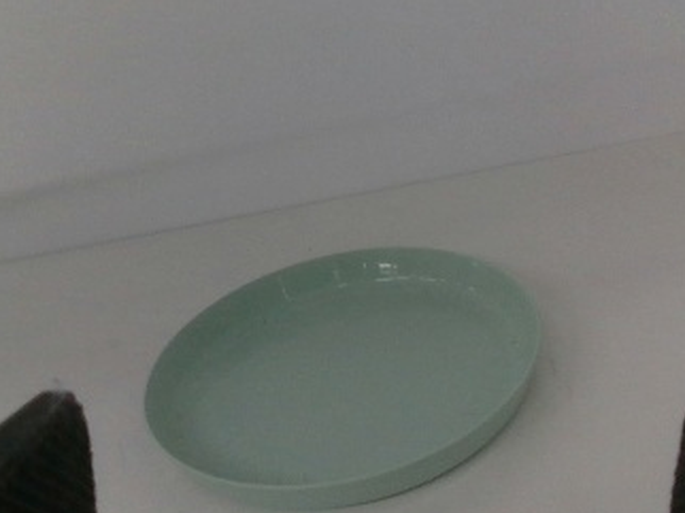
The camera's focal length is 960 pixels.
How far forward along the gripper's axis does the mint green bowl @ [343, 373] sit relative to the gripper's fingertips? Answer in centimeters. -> 30.1
